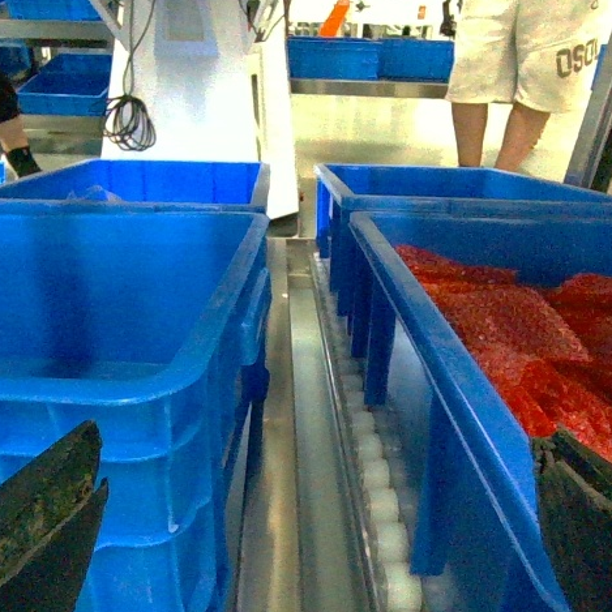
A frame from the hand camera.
1. I need to center on the blue crate at pixel 454,386. Shift left or right? Format: JSON
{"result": "right"}
2. The blue crate at pixel 454,386: how far in front of the fingers, along the direction the hand points, in centimetres? Format: JSON
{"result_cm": 10.3}
